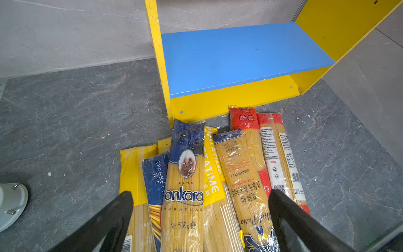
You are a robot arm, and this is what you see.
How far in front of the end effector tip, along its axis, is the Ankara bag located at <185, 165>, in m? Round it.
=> About 0.17 meters.
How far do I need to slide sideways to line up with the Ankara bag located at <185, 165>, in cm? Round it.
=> Roughly 3 centimeters to the left for the Ankara bag located at <185, 165>.
